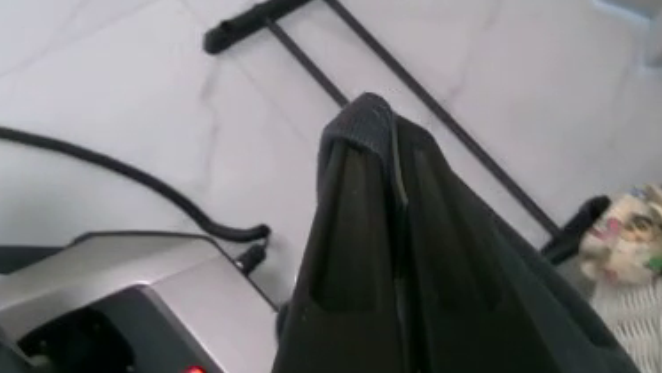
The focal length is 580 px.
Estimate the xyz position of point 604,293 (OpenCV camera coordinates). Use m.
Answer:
(0.308, 0.120, 0.651)

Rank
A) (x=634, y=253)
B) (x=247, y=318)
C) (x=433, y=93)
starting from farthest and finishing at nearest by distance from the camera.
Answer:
(x=433, y=93) → (x=247, y=318) → (x=634, y=253)

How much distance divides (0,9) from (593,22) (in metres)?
1.27

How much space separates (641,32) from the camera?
1.31m

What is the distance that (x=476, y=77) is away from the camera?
1.20m

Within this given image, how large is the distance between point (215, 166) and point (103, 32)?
1.164ft

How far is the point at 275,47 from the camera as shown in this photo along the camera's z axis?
1.14 m

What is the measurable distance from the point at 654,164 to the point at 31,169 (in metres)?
1.20

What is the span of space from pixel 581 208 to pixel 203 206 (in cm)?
71.1

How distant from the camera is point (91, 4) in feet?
3.64

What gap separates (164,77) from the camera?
1080 mm

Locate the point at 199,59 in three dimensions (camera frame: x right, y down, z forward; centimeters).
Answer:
(-25.8, -24.9, 110.4)

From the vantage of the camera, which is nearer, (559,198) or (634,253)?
(634,253)

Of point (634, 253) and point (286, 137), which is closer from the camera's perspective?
point (634, 253)

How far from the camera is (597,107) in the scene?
47.95 inches

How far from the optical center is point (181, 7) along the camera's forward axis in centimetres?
114.3

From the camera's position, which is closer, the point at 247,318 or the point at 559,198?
the point at 247,318

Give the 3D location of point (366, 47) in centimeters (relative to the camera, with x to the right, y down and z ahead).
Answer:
(7.2, -29.1, 117.8)

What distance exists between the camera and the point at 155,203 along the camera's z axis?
3.204 feet

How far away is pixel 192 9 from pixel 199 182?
0.38 metres

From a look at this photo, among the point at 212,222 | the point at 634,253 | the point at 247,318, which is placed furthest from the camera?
the point at 212,222

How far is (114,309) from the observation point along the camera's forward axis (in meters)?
0.69

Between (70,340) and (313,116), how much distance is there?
0.59 metres
